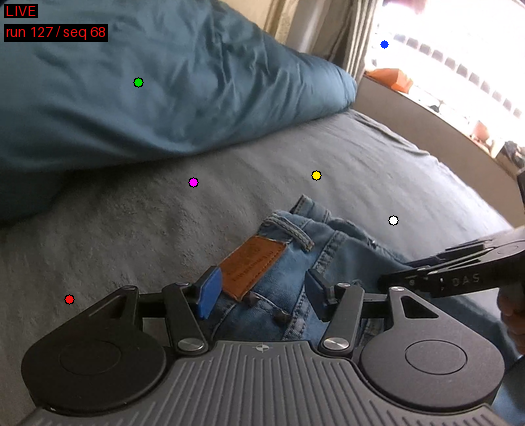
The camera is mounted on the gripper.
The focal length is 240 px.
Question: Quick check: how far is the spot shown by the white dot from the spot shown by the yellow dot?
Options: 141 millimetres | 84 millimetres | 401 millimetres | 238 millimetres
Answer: 141 millimetres

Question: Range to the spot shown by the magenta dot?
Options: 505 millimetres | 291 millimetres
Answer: 291 millimetres

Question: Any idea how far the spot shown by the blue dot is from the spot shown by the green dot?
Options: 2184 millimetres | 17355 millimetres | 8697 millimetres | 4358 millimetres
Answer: 2184 millimetres

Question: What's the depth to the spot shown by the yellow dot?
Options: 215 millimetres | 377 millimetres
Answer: 377 millimetres

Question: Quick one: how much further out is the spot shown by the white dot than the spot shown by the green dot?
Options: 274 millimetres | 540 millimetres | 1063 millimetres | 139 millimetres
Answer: 139 millimetres

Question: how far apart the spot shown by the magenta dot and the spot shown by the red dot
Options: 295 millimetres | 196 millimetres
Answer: 196 millimetres

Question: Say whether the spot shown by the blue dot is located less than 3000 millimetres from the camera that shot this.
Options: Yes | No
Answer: Yes

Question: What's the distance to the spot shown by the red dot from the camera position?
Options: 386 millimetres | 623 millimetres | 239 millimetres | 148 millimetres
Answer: 148 millimetres

